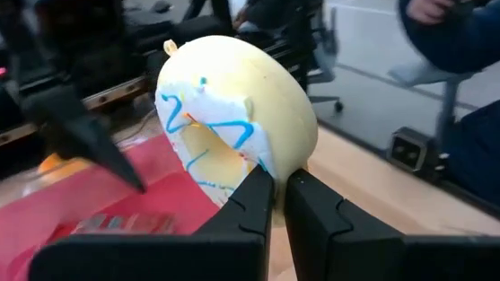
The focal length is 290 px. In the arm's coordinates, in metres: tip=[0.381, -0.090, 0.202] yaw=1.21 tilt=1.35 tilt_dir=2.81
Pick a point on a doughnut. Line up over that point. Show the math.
Doughnut: pixel (231, 128)
Going straight down, the gripper lands at: (278, 172)
Error right in the picture ≈ -0.013 m
Error up in the picture ≈ -0.006 m (measured in the arm's xy plane; from this camera angle, the point appears above the landing spot)
Picture right, in the arm's axes = (cos(yaw), sin(yaw)) = (cos(1.21), sin(1.21)) = (0.353, 0.936)
Picture up, in the arm's axes = (-sin(yaw), cos(yaw)) = (-0.936, 0.353)
Move = error right * picture right + error up * picture up = -0.013 * (0.353, 0.936) + (-0.006) * (-0.936, 0.353) = (0.001, -0.014) m
Goal = tip + move = (0.381, -0.090) + (0.001, -0.014) = (0.382, -0.104) m
Distance to move = sqrt(0.001^2 + (-0.014)^2) = 0.014 m
Lined up before moving (within 0.02 m)? 0.014 < 0.02, so yes
